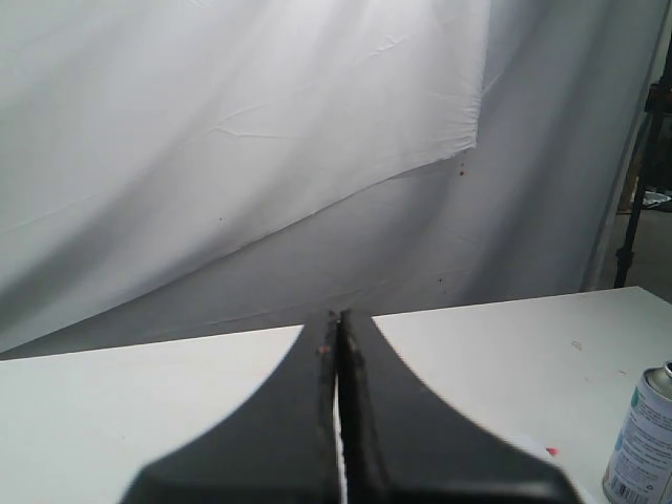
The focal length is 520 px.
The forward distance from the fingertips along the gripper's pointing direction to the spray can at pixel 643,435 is 25.4 cm.
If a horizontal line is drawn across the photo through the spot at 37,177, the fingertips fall below it.
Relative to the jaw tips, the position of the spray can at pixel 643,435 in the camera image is lower.
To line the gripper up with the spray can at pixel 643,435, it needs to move 26.1 cm right.
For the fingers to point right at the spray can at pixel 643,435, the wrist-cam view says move down.
